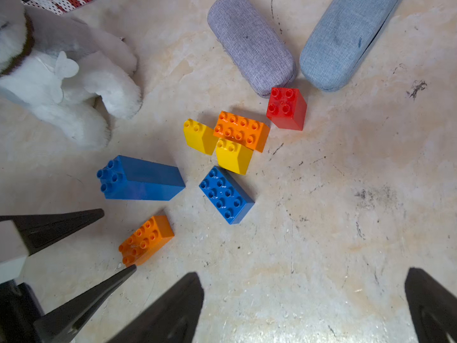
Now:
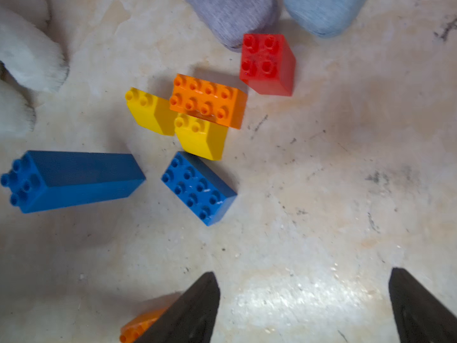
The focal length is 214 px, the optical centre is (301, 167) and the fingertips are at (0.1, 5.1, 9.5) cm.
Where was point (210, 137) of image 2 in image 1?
[240, 156]
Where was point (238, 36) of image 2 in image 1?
[268, 88]
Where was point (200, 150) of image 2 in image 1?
[231, 165]
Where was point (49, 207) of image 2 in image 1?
[123, 198]
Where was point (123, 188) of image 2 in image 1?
[169, 192]
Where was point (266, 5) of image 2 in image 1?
[288, 69]
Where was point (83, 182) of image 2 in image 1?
[146, 181]
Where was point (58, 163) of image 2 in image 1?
[134, 166]
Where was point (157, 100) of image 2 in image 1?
[205, 128]
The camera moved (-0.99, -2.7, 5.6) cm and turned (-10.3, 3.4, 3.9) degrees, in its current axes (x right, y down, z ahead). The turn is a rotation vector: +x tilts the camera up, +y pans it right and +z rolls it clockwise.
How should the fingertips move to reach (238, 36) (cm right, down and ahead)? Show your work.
In image 1: (268, 88)
Lens distortion: small
Corrected for the turn = (268, 88) rotated by (10.3, -3.4, -3.9) degrees = (244, 43)
Shift in y = 43 − 36 = 7 px, too small to triangulate
Estimated depth ≈ 17.4 cm
Right of the camera ≈ -5.1 cm
Down from the camera ≈ -9.9 cm
From the fingertips = (right, down, depth) − fingertips = (-5.1, -9.9, 17.4) − (0.1, 5.1, 9.5) = (-5.2, -15.0, 7.9) cm
Between the fingers? no
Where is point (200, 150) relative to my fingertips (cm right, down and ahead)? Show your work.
In image 1: (231, 165)
Lens distortion: small
Corrected for the turn = (231, 165) rotated by (10.3, -3.4, -3.9) degrees = (214, 131)
Shift in y = 131 − 150 = -19 px
Pixels from centre = 131 − 167 = -36 px
Depth = (focal length × move down − pixels from centre × move ahead) ÷ shift = (214 × (-2.7) − (-36) × 5.6) ÷ (-19) = (-577.8 − (-201.6)) ÷ (-19) = -376.2 ÷ (-19) = 19.8 cm
Right of the camera ≈ -9.4 cm
Down from the camera ≈ -1.4 cm
From the fingertips = (right, down, depth) − fingertips = (-9.4, -1.4, 19.8) − (0.1, 5.1, 9.5) = (-9.5, -6.5, 10.3) cm
Between the fingers? no
